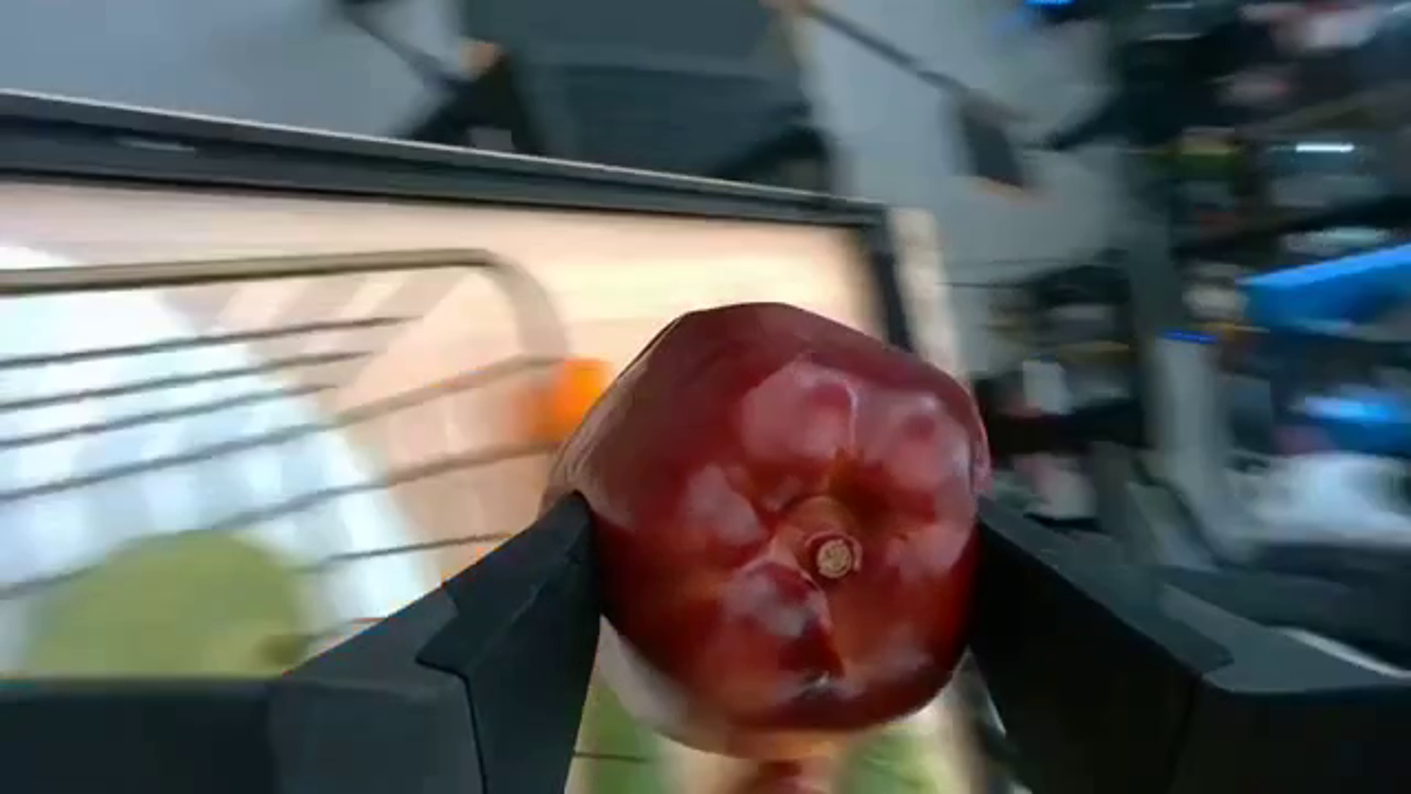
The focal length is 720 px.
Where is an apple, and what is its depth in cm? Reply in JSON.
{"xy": [781, 523], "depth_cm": 8.7}
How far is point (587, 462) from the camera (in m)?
0.104
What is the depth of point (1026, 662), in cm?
8.2
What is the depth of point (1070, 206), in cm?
383.0
